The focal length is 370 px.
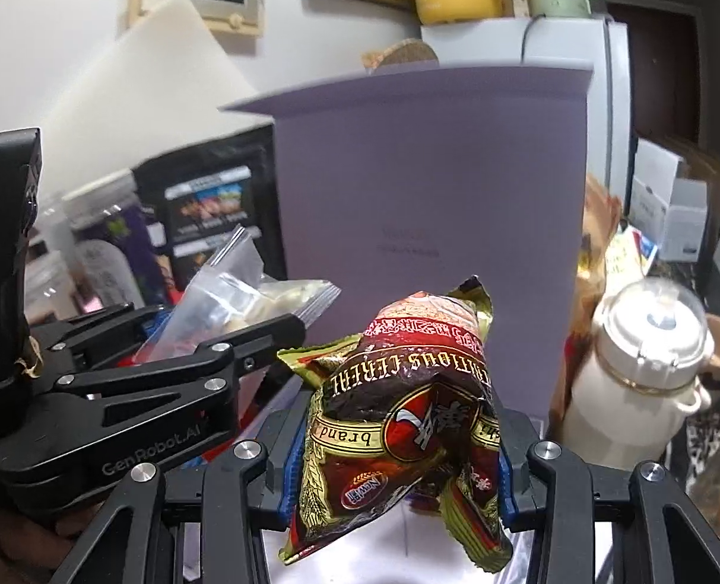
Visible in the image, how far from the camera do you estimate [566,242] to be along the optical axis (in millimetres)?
185

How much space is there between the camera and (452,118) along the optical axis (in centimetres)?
18.9

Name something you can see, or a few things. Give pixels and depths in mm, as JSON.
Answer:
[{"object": "cereal packet", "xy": [406, 412], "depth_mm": 85}]

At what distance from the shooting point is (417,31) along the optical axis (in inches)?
33.84

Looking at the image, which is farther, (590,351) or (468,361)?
(590,351)

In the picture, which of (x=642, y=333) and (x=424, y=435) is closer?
(x=424, y=435)

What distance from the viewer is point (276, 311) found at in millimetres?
170

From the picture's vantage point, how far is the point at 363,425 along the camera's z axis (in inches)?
3.35

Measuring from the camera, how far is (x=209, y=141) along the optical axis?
0.29m

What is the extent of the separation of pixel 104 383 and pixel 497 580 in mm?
257

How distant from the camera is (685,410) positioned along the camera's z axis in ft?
0.49

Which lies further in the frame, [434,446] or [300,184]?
[300,184]

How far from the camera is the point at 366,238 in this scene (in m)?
0.25

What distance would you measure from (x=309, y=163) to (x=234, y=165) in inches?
3.44

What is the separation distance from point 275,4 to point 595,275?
64.7 cm

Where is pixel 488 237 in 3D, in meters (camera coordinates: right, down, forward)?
(0.077, -0.033, 0.209)

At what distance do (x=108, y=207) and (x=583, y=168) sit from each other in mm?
289

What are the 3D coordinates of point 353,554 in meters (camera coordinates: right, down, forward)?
(-0.010, 0.197, 0.223)
